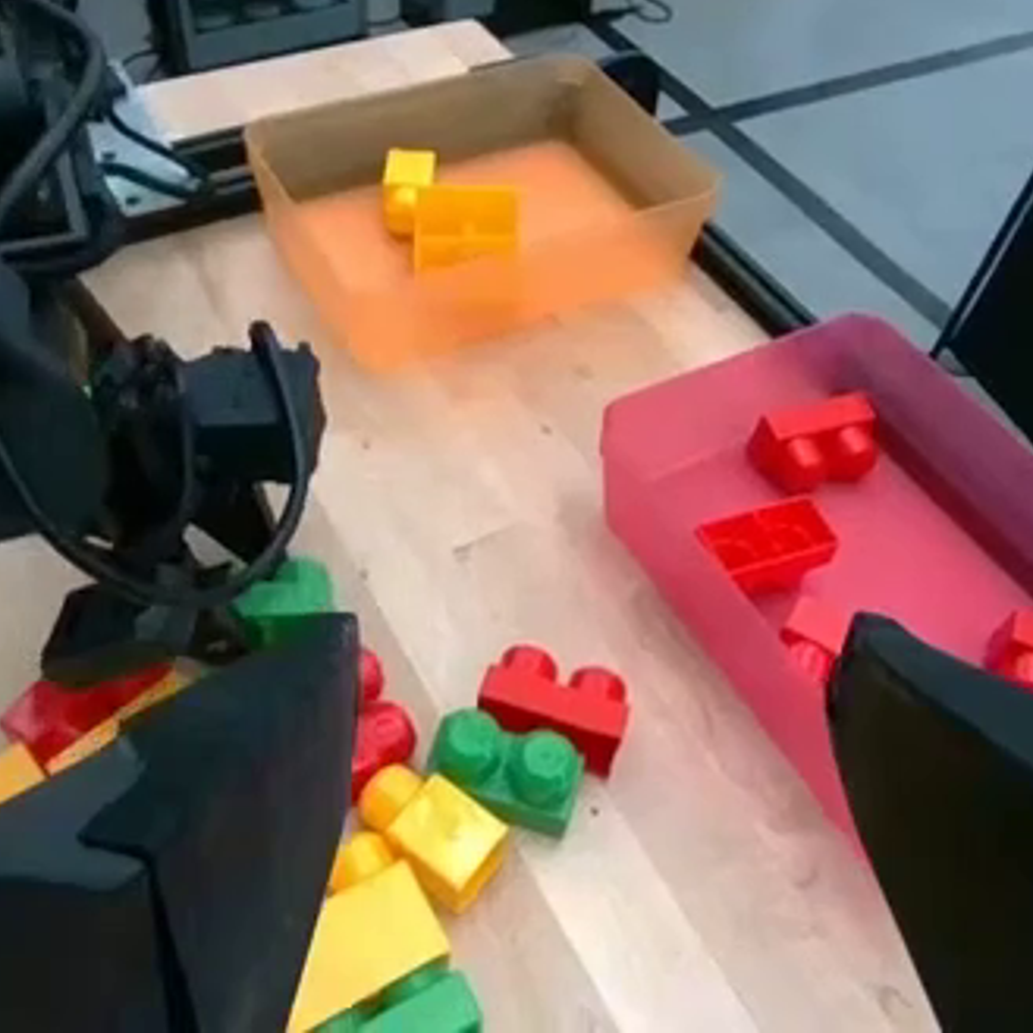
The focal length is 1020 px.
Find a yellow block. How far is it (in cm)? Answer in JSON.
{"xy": [434, 827], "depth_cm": 39.4}
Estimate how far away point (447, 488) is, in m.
0.544
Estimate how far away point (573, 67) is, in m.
0.722
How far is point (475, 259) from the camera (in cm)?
56.6
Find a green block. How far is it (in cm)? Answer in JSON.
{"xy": [519, 770], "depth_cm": 40.6}
